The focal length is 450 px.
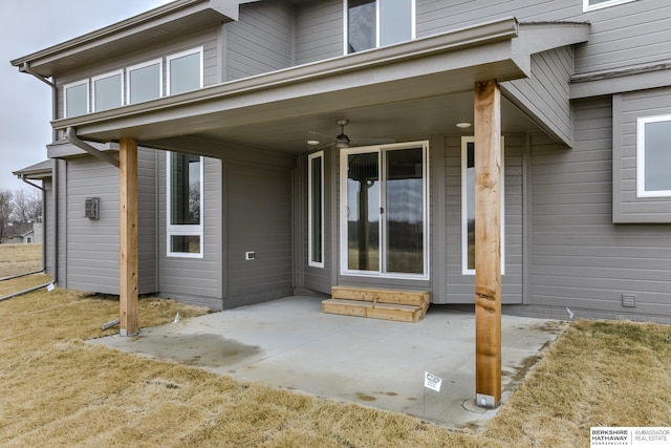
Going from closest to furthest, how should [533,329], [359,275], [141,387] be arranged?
[141,387]
[533,329]
[359,275]

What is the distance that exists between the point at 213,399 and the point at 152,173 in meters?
5.04

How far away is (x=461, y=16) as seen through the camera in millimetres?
6262

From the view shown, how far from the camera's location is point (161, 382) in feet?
11.7

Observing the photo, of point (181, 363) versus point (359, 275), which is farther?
point (359, 275)

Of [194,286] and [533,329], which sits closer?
[533,329]

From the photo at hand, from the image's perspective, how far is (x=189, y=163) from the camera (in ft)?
23.0

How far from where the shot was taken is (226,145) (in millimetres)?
6289

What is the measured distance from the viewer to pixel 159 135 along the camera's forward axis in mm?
4898

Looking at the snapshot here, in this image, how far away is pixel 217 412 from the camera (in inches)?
117

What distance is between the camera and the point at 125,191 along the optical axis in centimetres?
500

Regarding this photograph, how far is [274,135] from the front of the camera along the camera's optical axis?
6.01 meters

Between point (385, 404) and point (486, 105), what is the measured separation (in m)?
2.14

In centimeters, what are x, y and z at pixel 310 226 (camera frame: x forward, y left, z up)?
(740, 41, -3)

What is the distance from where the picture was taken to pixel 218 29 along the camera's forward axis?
6.43 m

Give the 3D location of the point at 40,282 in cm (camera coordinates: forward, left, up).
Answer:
(913, 602, -120)

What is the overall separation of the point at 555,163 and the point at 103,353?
555 centimetres

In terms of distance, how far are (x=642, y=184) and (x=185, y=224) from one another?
615 cm

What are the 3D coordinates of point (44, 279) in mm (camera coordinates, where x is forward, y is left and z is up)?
(9484, 6158, -1176)

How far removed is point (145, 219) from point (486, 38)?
6.03m

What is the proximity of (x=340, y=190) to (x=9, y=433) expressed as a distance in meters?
4.78

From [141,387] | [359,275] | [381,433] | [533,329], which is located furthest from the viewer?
[359,275]

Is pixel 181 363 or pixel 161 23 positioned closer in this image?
pixel 181 363
